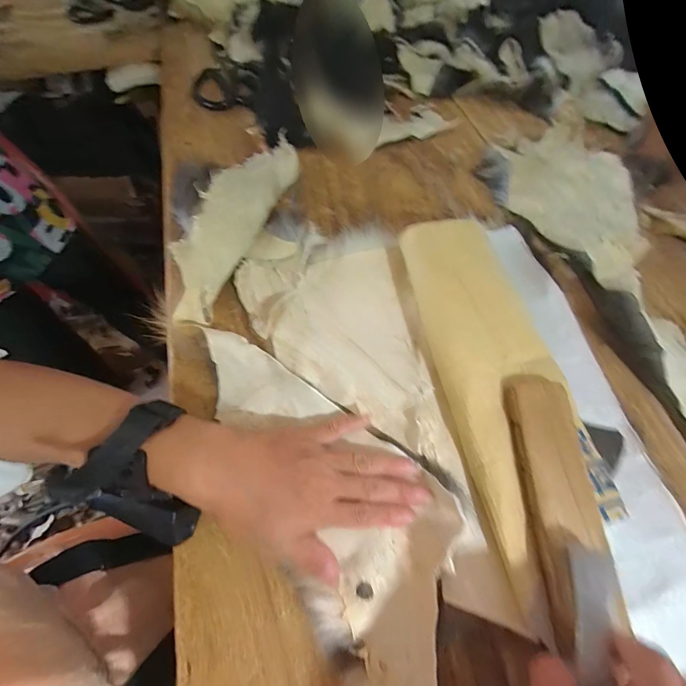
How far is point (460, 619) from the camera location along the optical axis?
22.7 cm

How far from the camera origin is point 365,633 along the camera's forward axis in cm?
22.6

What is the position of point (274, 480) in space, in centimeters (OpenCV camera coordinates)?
(-4.5, 9.0, 22.2)

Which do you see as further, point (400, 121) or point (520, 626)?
point (400, 121)

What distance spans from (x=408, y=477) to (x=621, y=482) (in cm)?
16.8

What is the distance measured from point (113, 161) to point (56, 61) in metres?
0.711

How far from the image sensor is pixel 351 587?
0.231m

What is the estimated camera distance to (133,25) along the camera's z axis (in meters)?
0.630

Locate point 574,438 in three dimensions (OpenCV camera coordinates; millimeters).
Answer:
(178, 73, 262)

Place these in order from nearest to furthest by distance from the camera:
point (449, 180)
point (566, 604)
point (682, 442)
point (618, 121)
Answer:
point (566, 604), point (682, 442), point (449, 180), point (618, 121)

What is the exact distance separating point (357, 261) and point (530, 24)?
1.623 ft

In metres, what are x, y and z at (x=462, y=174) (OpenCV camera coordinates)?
(0.153, -0.216, 0.436)

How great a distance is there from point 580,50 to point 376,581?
736 mm

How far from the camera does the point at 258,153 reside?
1.399 ft

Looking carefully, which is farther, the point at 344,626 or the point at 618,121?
the point at 618,121

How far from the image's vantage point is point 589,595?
0.696ft

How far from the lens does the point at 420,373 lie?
298 millimetres

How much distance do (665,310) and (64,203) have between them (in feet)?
3.430

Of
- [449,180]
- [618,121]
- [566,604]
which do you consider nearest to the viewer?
[566,604]

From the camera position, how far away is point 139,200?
4.214 feet

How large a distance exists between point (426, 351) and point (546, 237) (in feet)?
0.700

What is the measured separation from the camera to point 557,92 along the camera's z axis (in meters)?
0.479

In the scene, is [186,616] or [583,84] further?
[583,84]
